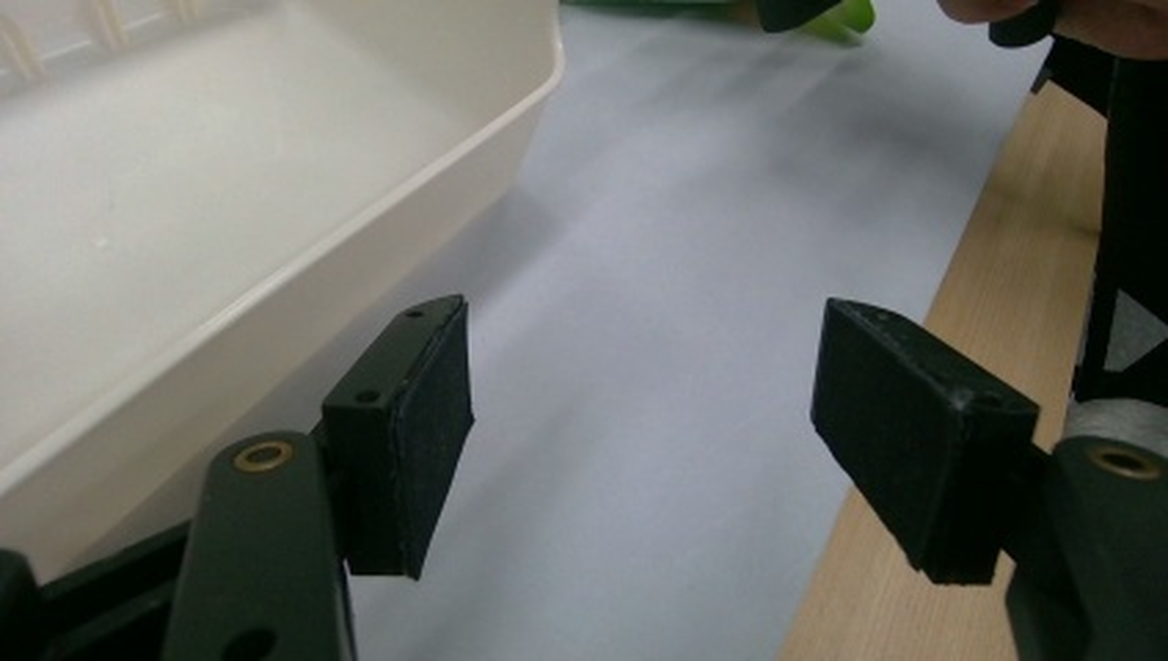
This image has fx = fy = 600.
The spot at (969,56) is 0 inches above the work surface.
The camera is 6 inches above the work surface.
